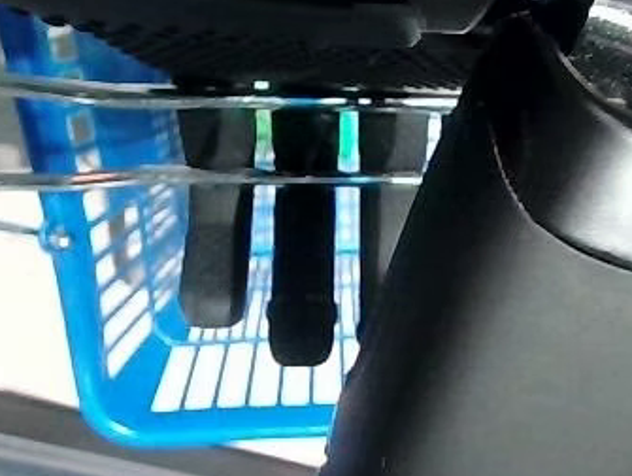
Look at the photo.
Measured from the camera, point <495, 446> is 0.07 metres away.
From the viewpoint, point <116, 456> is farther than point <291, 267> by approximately 0.50 metres.
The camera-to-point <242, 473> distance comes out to 0.74 metres.
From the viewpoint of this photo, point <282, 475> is 0.77 metres away.
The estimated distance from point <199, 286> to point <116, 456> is 0.57 metres.
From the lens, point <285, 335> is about 0.16 metres away.
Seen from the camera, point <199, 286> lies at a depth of 0.16 metres.
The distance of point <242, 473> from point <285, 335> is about 0.64 metres.
